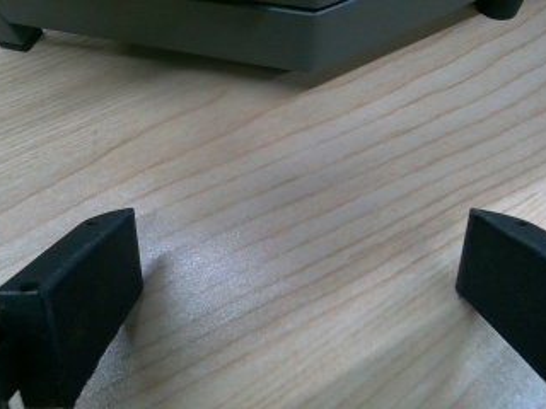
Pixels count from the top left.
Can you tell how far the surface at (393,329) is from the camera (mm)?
~117 millimetres
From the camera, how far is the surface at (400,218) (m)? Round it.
~0.13 metres
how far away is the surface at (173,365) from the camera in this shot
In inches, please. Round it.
~4 inches
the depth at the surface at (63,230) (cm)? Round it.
~12 centimetres
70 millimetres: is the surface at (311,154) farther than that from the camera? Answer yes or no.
yes
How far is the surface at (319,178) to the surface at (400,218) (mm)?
~32 millimetres
